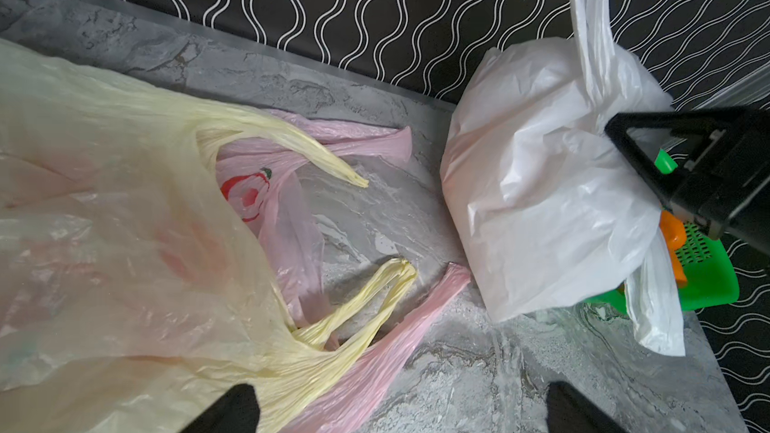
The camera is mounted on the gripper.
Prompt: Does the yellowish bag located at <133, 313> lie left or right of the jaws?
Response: left

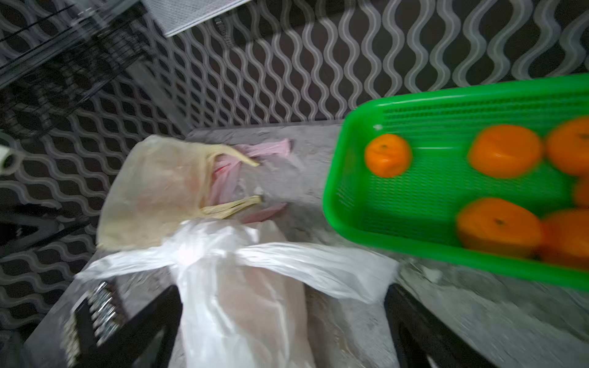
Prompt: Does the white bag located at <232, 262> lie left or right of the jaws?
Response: left

